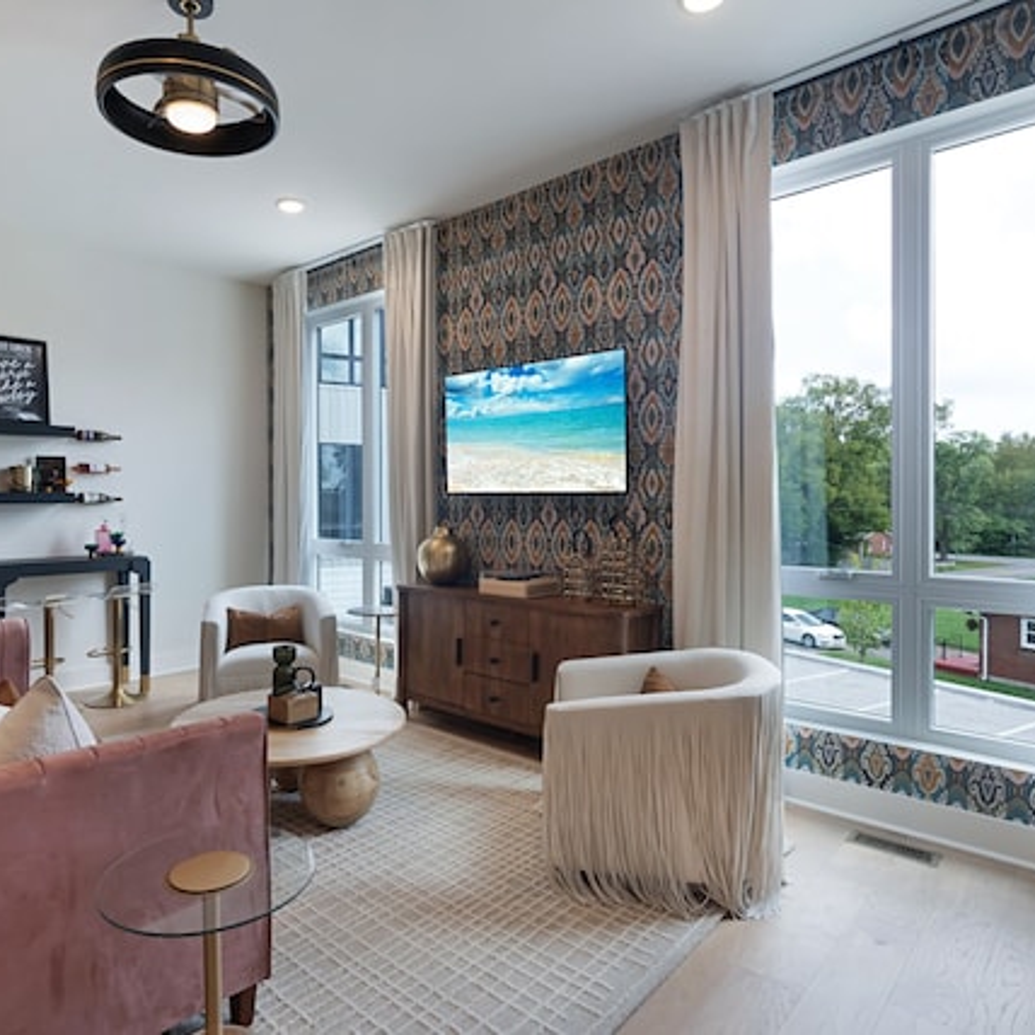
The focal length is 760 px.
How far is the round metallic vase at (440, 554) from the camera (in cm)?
413.3
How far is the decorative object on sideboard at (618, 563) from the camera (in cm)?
355.7
